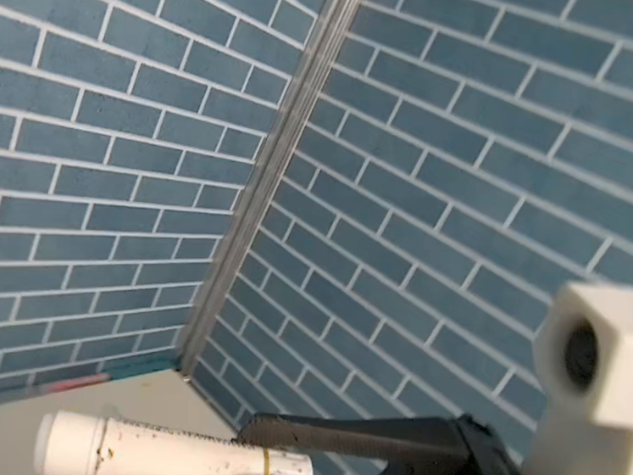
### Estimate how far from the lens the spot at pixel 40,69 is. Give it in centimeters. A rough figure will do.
51 cm

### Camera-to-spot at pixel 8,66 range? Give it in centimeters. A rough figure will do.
49 cm

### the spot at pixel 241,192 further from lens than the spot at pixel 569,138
yes

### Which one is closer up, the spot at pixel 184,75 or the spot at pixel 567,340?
the spot at pixel 567,340

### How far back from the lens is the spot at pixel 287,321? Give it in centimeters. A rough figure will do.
87 cm

